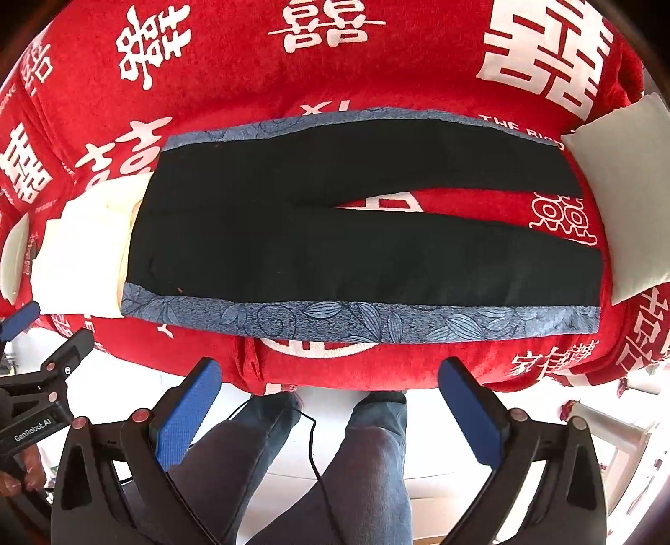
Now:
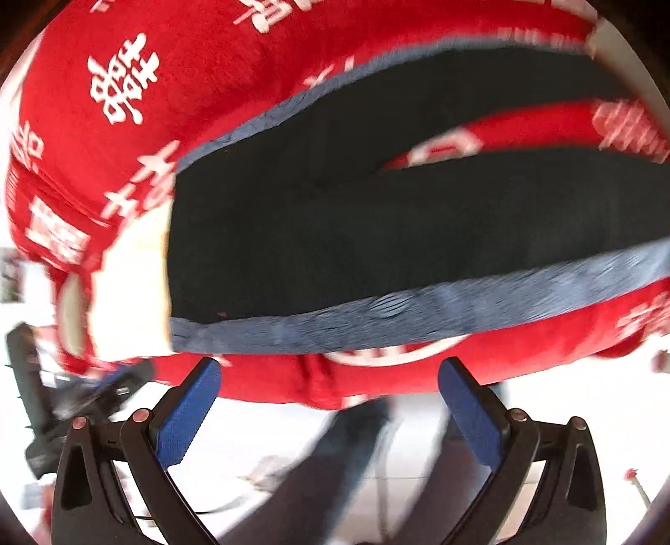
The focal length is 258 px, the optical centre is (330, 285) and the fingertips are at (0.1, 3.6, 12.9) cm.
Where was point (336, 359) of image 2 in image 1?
[269, 345]
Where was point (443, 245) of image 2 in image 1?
[374, 273]
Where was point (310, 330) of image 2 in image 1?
[257, 318]
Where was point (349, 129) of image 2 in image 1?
[326, 164]
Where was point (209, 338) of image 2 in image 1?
[162, 308]
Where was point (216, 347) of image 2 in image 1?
[167, 318]
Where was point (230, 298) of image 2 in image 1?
[192, 277]
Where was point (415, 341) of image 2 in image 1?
[337, 340]
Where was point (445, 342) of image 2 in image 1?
[359, 346]
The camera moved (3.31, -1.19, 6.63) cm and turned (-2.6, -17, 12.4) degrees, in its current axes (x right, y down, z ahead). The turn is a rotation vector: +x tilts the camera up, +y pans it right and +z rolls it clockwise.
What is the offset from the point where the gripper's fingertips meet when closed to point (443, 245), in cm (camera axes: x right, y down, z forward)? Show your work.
Same point in image 1: (374, 273)
Lens distortion: too large to triangulate
Estimated depth ~ 20.8 cm
Right of the camera ~ 9.8 cm
Down from the camera ~ -3.5 cm
From the fingertips = (right, down, depth) - fingertips = (9.8, -3.5, 20.8) - (0.1, 3.6, 12.9) = (9.7, -7.1, 7.9) cm
Would closing now pinch that exact spot? no
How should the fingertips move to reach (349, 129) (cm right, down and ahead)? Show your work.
Same point in image 1: (326, 164)
Lens distortion: too large to triangulate
Estimated depth ~ 26.7 cm
Right of the camera ~ 2.2 cm
Down from the camera ~ -18.7 cm
From the fingertips = (right, down, depth) - fingertips = (2.2, -18.7, 26.7) - (0.1, 3.6, 12.9) = (2.1, -22.3, 13.8) cm
Would closing now pinch that exact spot? no
